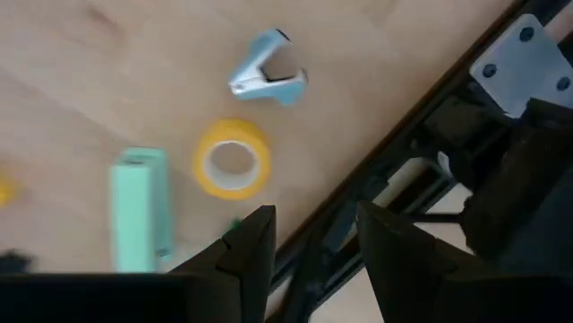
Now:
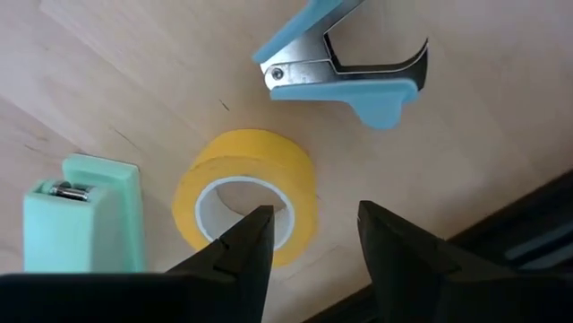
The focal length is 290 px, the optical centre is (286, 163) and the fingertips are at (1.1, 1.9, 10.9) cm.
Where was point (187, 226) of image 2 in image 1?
[200, 175]
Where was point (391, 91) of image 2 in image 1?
[292, 87]
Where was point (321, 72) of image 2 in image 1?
[260, 83]
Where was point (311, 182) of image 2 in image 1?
[264, 142]
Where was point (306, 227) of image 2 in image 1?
[265, 166]
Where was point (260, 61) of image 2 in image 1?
[229, 81]
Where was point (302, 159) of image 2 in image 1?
[258, 131]
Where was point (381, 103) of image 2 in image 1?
[288, 93]
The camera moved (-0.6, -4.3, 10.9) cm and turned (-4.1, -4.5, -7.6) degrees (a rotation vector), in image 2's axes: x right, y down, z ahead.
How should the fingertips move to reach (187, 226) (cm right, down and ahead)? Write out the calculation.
Match in image 1: (200, 175)
Lens distortion: small
Without the rotation = (200, 175) rotated by (4.1, 4.5, 7.6) degrees = (225, 144)
Shift in y = 144 - 226 = -82 px
Pixels from centre = 144 - 163 = -19 px
Depth = (focal length · move down - pixels from centre · move ahead) / shift = (290 · (-4.3) - (-19) · 10.9) / (-82) = (-1247 - (-207.1)) / (-82) = -1039.9 / (-82) = 12.7 cm
Right of the camera = (x - centre x) · depth / focal length = (187 - 286) · 12.7 / 290 = -4.3 cm
Down from the camera = (y - centre y) · depth / focal length = (226 - 163) · 12.7 / 290 = 2.8 cm
From the fingertips = (right, down, depth) - fingertips = (-4.3, 2.8, 12.7) - (1.1, 1.9, 10.9) = (-5.4, 0.9, 1.8) cm
If I closed now, would that point be between the fingertips? no
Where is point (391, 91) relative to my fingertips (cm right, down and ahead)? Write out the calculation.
Match in image 1: (292, 87)
Lens distortion: small
Without the rotation = (292, 87) rotated by (4.1, 4.5, 7.6) degrees = (327, 67)
Shift in x = 327 - 391 = -64 px
Pixels from centre = 327 - 286 = 41 px
Depth = (focal length · move right - pixels from centre · move ahead) / shift = (290 · (-0.6) - 41 · 10.9) / (-64) = (-174 - 446.9) / (-64) = -620.9 / (-64) = 9.7 cm
Right of the camera = (x - centre x) · depth / focal length = (391 - 286) · 9.7 / 290 = 3.5 cm
Down from the camera = (y - centre y) · depth / focal length = (91 - 163) · 9.7 / 290 = -2.4 cm
From the fingertips = (right, down, depth) - fingertips = (3.5, -2.4, 9.7) - (1.1, 1.9, 10.9) = (2.4, -4.3, -1.2) cm
If I closed now, would that point be between the fingertips? no
